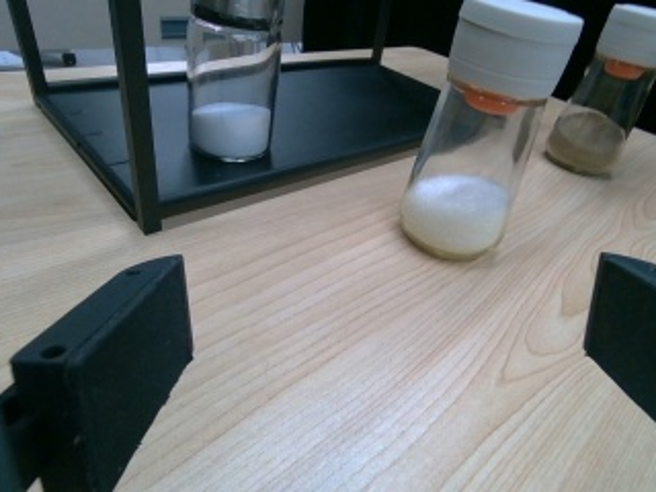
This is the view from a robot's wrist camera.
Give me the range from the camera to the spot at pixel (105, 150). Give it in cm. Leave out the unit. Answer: 29.1
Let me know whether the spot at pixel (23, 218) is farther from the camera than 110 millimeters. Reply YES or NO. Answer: YES
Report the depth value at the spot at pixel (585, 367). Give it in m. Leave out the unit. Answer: 0.209
